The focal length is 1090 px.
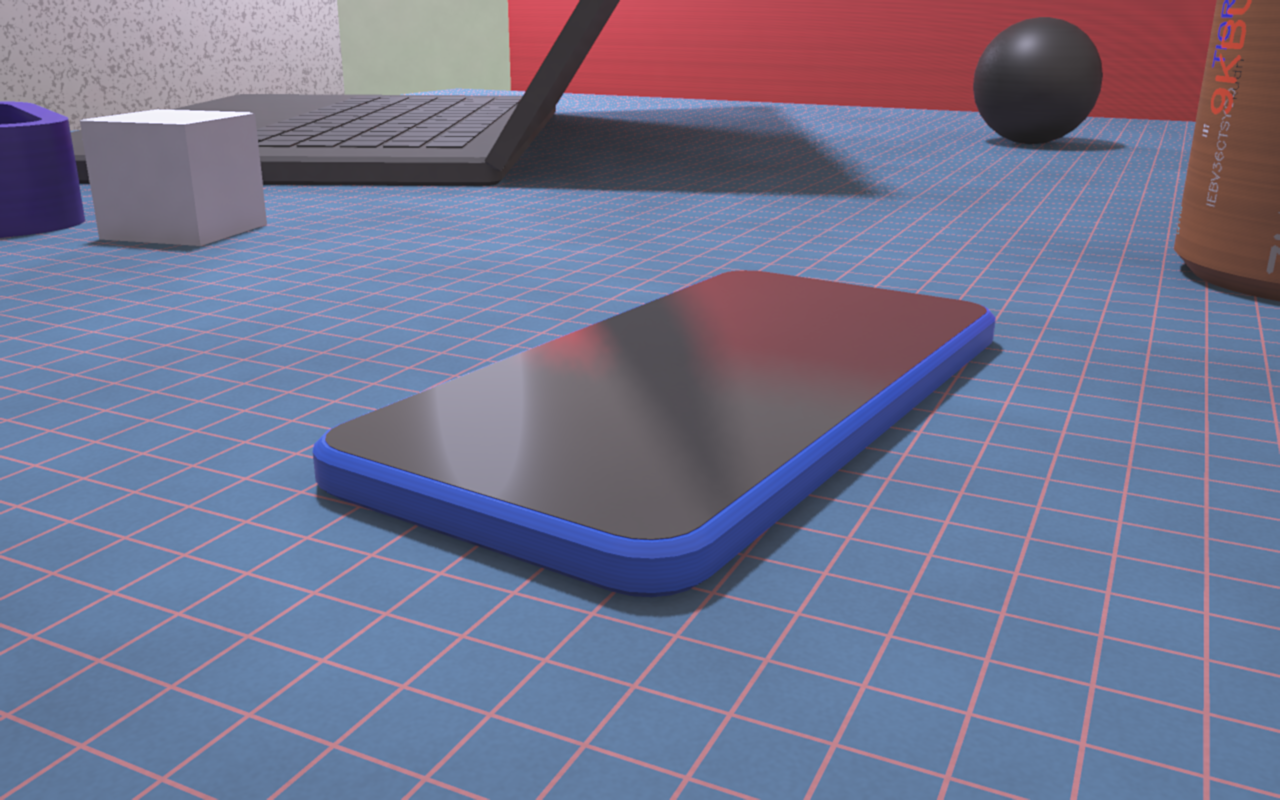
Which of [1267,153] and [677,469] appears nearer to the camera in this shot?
[677,469]

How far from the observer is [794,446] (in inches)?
6.68

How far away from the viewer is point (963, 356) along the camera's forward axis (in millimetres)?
228

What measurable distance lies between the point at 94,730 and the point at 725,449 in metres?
0.09

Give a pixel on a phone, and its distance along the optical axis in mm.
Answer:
(657, 426), 177 mm

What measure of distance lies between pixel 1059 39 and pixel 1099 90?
0.04 metres

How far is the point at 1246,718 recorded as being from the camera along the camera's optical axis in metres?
0.12

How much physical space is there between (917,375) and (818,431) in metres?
0.04

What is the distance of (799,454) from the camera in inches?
6.58

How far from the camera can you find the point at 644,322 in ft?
0.77

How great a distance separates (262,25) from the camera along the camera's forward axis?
3.093 ft

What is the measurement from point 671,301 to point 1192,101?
0.73 metres

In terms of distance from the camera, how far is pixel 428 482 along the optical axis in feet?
0.52

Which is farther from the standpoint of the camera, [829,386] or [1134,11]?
[1134,11]

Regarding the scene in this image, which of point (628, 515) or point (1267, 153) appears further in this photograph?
point (1267, 153)

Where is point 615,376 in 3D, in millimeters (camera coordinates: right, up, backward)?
(-4, 4, -201)

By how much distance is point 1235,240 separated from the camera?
288mm

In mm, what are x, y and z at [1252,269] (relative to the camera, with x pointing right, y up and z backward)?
(160, 34, -285)

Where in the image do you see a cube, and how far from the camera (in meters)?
(174, 175), 0.338 meters
